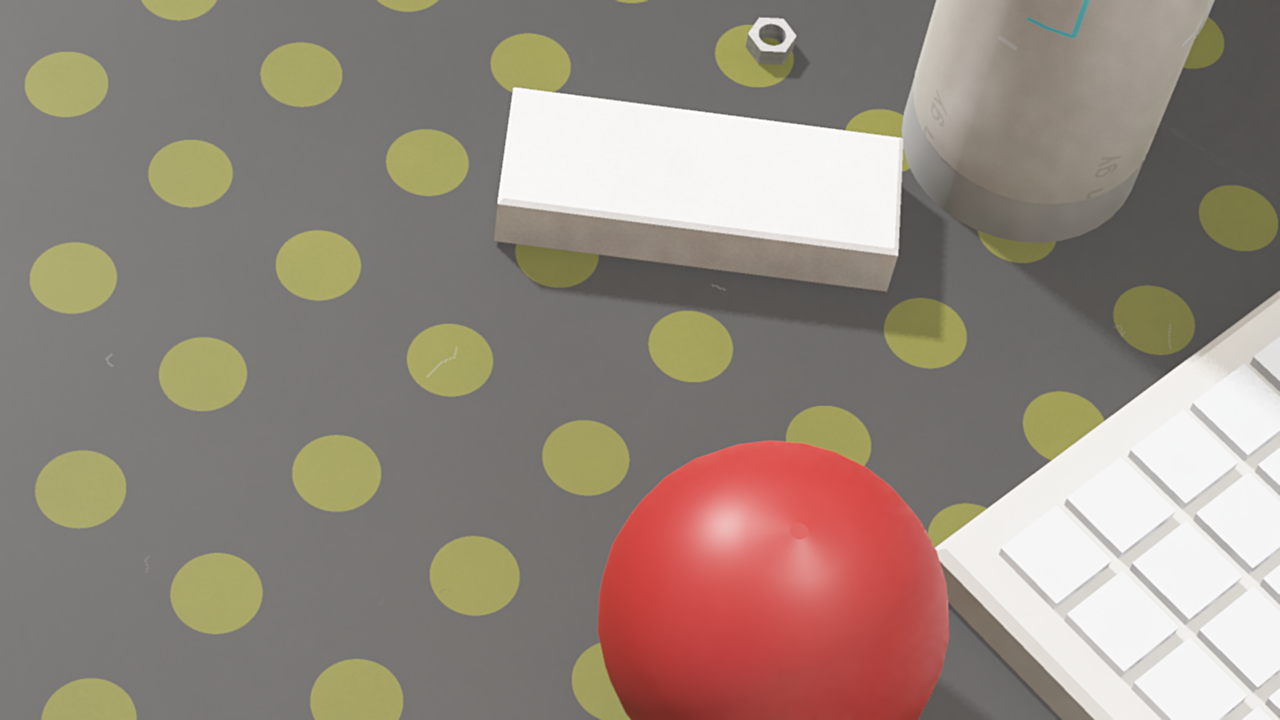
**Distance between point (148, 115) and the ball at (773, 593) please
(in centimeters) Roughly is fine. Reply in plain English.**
approx 20 centimetres

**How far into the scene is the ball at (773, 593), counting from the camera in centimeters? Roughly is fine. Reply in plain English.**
52 centimetres or so.

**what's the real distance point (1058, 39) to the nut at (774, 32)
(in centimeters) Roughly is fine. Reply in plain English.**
I'd say 10 centimetres.

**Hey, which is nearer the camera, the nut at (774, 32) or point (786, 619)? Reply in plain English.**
Point (786, 619) is in front.

